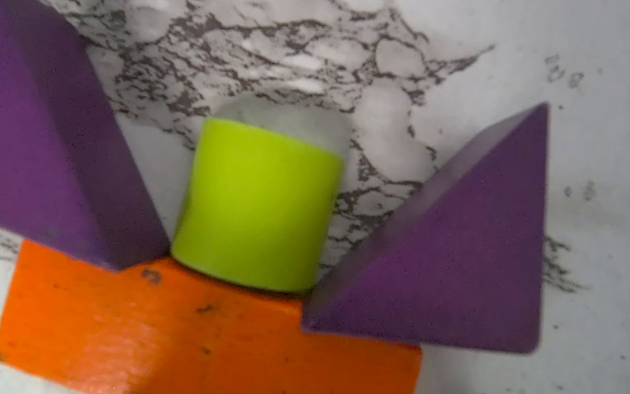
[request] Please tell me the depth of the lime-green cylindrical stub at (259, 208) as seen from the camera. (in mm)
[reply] 84 mm.
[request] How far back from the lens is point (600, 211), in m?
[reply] 0.098 m.
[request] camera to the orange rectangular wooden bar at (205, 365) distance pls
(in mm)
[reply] 85 mm.
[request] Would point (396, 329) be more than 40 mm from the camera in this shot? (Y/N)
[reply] Y.
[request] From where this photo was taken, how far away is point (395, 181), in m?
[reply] 0.099 m.
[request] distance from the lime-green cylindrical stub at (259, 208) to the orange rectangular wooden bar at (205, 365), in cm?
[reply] 3.3 cm.
